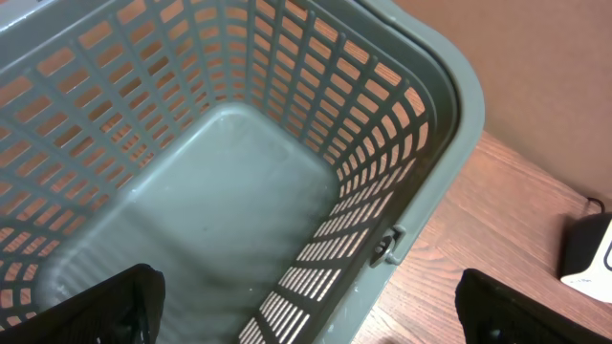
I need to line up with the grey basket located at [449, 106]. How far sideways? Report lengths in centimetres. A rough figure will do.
Maybe 11 cm right.
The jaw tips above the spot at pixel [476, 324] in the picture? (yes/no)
Yes.
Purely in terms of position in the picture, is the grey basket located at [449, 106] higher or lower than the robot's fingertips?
In the picture, the grey basket located at [449, 106] appears higher than the robot's fingertips.
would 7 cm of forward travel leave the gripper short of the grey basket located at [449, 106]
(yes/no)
Yes.
